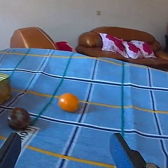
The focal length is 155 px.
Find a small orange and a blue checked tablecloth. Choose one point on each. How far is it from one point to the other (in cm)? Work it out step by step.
Small orange: at (68, 102), depth ≈ 29.3 cm
Blue checked tablecloth: at (138, 112), depth ≈ 28.9 cm
Offset in the image plane ≈ 14.4 cm
Depth offset = 29.3 - 28.9 = 0.4 cm
Total distance = √(offset in the image plane² + depth offset²) = √(14.4² + 0.4²) = 14.4 cm
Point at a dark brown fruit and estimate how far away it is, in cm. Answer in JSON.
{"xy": [18, 118], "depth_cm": 24.5}
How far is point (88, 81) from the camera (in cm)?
38.7
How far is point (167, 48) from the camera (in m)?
3.091
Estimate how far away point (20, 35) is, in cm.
141.6
